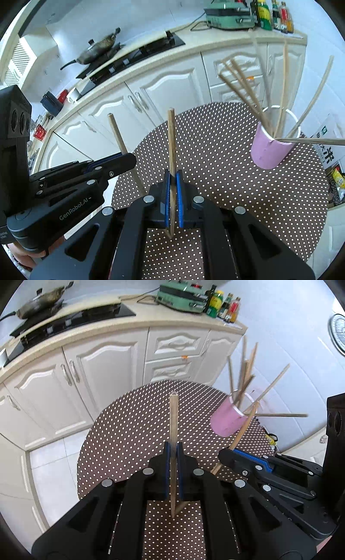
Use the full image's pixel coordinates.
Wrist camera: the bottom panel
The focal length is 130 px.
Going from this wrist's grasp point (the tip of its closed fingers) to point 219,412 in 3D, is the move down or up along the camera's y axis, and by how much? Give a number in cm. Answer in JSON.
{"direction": "up", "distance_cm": 3.6}

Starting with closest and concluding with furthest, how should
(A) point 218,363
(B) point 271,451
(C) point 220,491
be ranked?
(C) point 220,491 < (B) point 271,451 < (A) point 218,363

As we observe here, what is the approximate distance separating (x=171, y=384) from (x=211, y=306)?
0.787 m

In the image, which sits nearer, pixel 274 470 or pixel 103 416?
pixel 274 470

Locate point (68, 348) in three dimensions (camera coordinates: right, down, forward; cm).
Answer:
(-43.0, -26.5, 36.6)

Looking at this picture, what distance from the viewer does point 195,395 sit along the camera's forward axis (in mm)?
398

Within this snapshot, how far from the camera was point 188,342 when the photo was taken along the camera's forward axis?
71.0 centimetres

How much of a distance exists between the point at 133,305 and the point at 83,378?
52.6 centimetres

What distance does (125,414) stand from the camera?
1.025 feet

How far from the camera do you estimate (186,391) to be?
399 mm

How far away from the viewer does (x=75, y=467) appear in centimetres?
73.0

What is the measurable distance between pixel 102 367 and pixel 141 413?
42.4 cm

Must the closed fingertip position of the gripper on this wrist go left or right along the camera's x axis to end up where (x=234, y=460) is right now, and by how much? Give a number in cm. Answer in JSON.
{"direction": "right", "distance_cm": 5.8}

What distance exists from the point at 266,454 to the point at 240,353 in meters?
0.935

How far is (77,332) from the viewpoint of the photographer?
347 mm

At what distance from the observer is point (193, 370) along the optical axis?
3.233 feet

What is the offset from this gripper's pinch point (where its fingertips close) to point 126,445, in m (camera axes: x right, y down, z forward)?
(-0.100, 0.036, 0.143)

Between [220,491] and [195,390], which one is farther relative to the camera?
[195,390]

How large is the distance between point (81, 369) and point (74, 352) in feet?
0.341

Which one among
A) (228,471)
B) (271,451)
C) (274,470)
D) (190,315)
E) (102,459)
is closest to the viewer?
(274,470)

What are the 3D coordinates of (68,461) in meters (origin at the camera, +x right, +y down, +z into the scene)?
(-0.806, 0.376, 0.732)

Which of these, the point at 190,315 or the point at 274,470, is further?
the point at 190,315

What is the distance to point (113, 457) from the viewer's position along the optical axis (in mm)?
251

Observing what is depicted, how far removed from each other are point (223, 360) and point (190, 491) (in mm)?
1205

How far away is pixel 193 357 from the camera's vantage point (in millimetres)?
857

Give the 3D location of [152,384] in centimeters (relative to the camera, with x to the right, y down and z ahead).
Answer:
(-6.1, -8.5, 38.4)

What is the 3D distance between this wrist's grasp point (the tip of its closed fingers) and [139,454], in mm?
166
